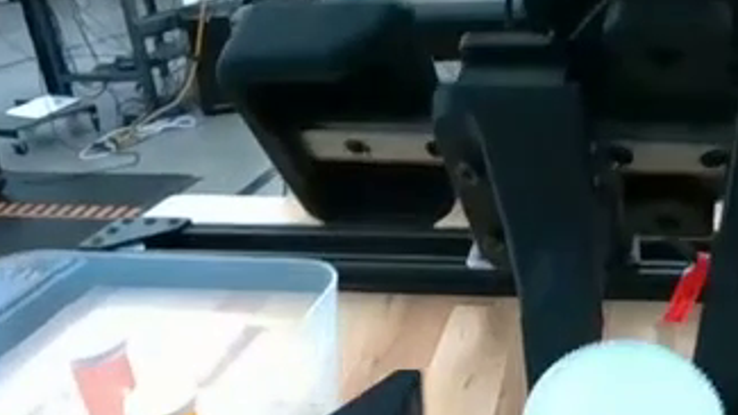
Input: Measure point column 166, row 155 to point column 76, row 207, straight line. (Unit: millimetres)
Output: 633 mm
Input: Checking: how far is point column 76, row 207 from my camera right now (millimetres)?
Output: 3199 mm
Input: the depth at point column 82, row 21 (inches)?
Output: 166.1 in
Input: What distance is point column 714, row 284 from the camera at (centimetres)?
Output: 11.2 cm
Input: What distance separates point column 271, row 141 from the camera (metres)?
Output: 0.172 m
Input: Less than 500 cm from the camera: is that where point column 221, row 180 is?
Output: yes
